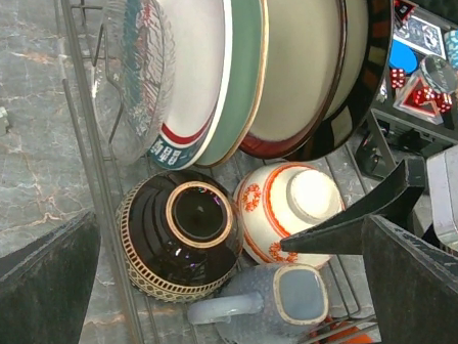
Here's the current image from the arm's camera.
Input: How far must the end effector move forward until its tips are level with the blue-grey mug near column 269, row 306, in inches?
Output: 1.6 inches
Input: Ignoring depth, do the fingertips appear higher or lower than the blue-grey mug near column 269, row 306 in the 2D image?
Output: higher
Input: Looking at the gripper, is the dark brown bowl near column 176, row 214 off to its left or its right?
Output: left
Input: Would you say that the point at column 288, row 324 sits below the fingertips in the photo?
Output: yes
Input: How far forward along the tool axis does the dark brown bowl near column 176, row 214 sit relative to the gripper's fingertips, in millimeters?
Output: 102 millimeters
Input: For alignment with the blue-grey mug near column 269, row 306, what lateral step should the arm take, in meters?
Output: right: 0.023 meters
